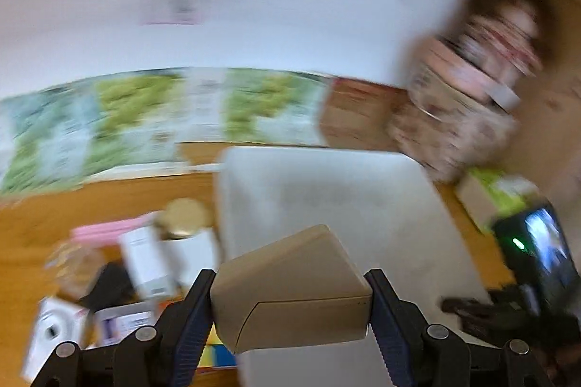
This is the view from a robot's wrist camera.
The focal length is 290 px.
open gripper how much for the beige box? Looks like 56 millimetres.
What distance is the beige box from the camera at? About 98 millimetres from the camera.
